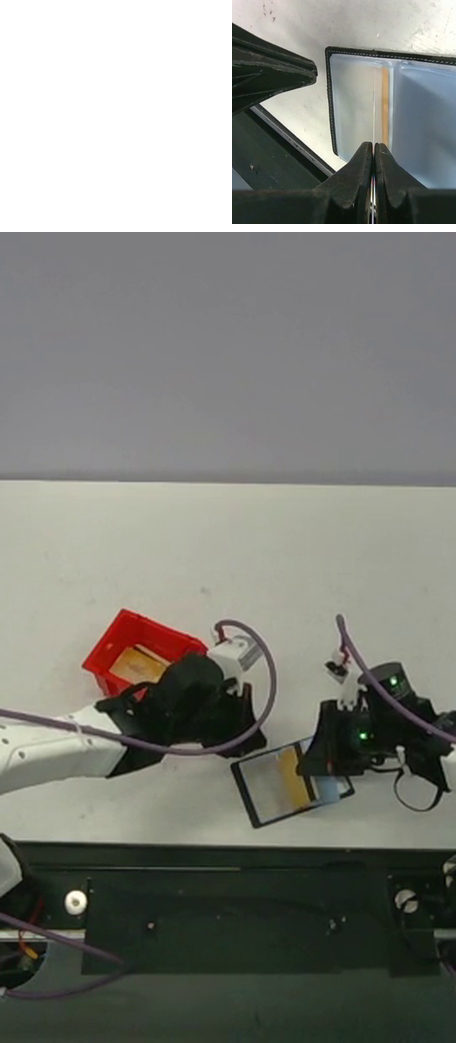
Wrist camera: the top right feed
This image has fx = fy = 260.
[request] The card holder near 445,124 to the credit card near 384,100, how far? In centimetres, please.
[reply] ~5.1 centimetres
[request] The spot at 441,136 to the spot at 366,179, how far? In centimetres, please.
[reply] ~8.5 centimetres
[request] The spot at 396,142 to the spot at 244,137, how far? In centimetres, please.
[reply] ~27.4 centimetres
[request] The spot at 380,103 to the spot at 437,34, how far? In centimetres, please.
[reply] ~6.5 centimetres
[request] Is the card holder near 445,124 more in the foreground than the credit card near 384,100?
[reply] yes
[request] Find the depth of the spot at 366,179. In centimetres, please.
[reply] ~9.7 centimetres
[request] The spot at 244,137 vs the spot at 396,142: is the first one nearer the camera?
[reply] no
